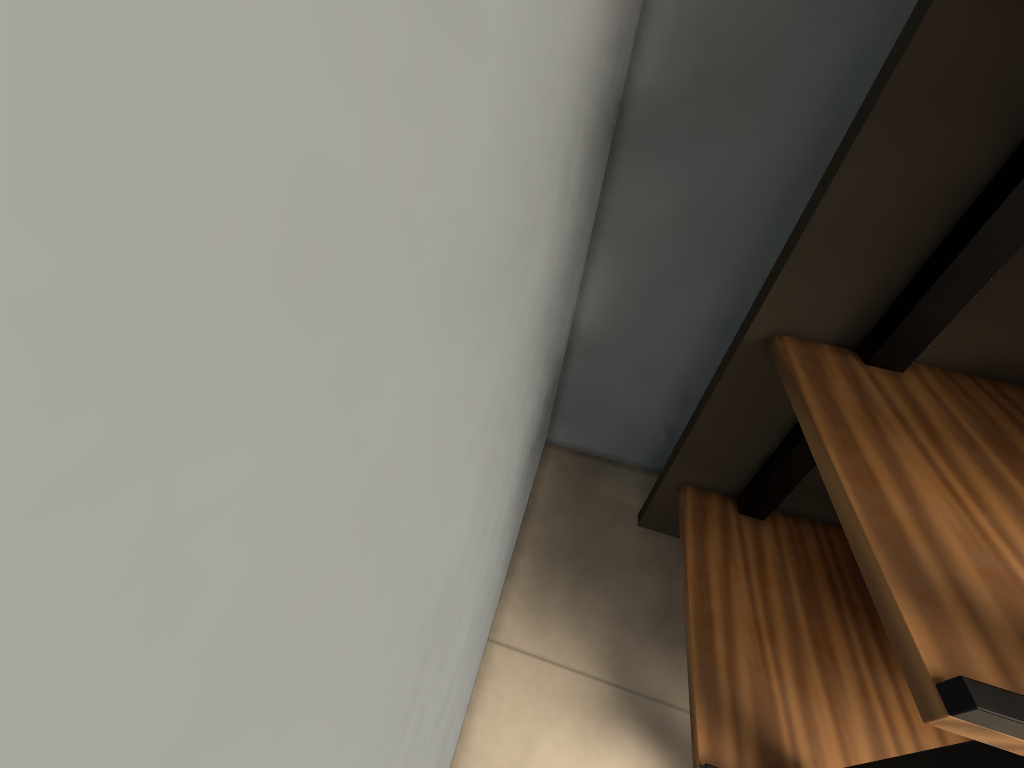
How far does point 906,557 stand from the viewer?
0.47 meters

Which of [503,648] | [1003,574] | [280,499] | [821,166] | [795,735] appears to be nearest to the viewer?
[280,499]

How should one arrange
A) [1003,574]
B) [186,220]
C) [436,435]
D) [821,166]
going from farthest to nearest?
1. [821,166]
2. [1003,574]
3. [436,435]
4. [186,220]

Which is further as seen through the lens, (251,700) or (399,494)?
(399,494)

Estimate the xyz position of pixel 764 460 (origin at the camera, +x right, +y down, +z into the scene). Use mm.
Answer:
(692, 210, 1074)

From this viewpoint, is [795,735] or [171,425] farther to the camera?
[795,735]

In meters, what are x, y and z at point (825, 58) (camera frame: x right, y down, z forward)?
(0.649, -0.674, 0.811)

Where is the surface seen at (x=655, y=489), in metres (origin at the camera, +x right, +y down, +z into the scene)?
(0.471, 0.346, 1.286)

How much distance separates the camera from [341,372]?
0.10 meters

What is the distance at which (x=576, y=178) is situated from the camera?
1.581 ft

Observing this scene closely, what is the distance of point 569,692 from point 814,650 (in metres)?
0.60

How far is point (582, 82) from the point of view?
0.35 m

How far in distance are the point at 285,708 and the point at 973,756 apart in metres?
0.78

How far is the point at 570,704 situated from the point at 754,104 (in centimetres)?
153.4

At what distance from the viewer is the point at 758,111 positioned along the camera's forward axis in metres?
0.89

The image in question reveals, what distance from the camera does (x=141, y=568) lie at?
62 mm

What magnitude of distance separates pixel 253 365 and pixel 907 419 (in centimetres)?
94.1

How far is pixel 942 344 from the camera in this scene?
0.78 metres

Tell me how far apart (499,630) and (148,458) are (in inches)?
51.33

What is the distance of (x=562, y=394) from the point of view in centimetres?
154.3

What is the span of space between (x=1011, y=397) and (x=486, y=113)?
114.7 cm

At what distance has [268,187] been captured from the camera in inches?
2.66

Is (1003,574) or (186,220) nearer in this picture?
(186,220)
